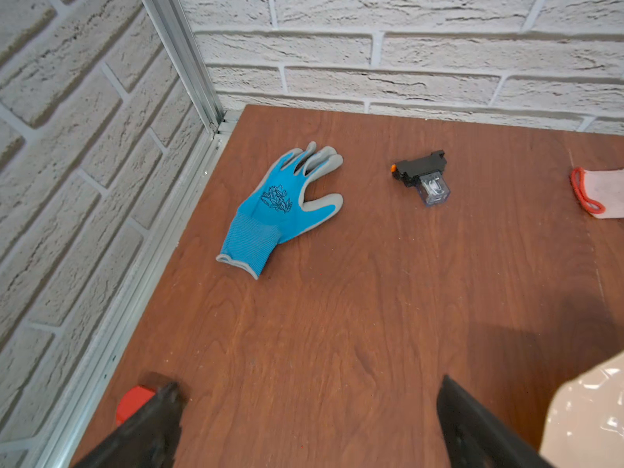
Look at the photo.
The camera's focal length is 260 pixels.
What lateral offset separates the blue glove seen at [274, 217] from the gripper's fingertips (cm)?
left by 5.2 centimeters

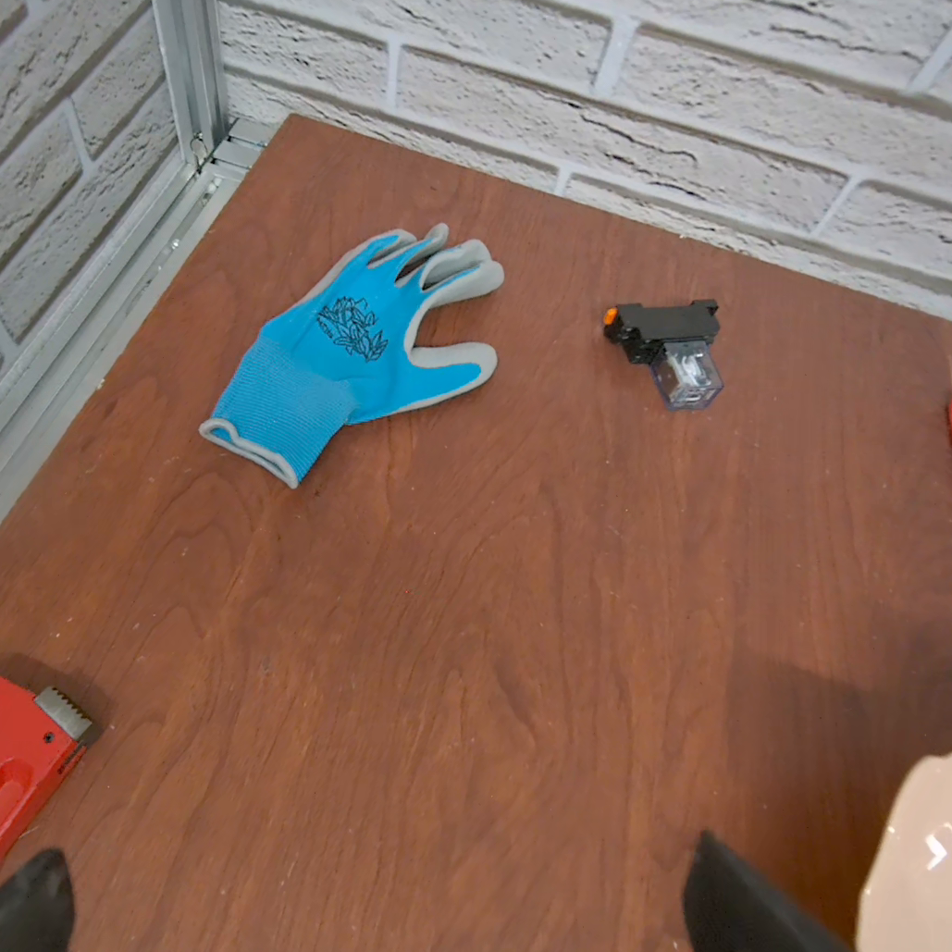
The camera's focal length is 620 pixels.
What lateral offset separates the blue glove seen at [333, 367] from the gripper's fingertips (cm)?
left by 3.1 centimeters

